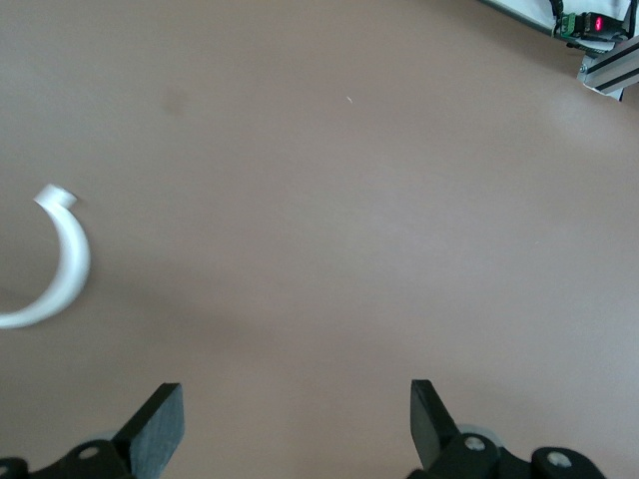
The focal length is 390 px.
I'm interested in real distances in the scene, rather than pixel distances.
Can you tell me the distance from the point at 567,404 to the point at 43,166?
77.1cm

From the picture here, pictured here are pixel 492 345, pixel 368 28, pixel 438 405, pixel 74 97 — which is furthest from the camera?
pixel 492 345

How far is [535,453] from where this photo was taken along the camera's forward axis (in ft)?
0.325

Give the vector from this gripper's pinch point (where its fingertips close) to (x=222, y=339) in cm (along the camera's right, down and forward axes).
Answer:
(-11.8, 6.0, 32.8)

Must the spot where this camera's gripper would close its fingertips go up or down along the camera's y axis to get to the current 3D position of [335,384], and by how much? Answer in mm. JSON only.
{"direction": "down", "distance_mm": 125}

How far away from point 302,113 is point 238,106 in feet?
0.264

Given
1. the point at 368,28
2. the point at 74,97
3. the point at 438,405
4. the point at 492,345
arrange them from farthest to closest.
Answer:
the point at 492,345 → the point at 368,28 → the point at 74,97 → the point at 438,405

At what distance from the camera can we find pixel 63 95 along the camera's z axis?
1.496 ft

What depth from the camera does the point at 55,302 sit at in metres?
0.460

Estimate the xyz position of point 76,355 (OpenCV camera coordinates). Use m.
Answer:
(-0.302, 0.137, 0.470)

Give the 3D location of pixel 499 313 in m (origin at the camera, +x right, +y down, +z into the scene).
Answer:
(0.249, 0.098, 0.541)

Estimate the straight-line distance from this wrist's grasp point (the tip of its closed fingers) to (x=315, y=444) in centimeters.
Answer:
40.6

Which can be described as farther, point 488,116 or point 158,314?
point 488,116

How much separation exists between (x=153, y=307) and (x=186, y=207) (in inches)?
5.20

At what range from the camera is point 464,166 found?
0.525 m

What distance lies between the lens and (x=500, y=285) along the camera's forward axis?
0.540m

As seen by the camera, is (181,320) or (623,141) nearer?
(181,320)

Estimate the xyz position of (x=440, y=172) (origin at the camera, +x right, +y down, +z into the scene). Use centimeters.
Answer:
(15.9, -9.7, 52.1)

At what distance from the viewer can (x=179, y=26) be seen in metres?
0.470

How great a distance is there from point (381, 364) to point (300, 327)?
0.123 metres

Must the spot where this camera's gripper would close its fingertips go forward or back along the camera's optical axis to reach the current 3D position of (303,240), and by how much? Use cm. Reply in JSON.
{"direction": "forward", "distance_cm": 33.7}

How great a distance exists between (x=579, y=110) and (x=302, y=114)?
1.296 feet

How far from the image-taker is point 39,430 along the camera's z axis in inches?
18.40

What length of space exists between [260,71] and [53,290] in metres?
0.367

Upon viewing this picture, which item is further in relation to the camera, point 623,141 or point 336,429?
point 623,141

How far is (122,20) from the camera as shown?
1.513 feet

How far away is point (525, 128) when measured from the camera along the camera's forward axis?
535mm
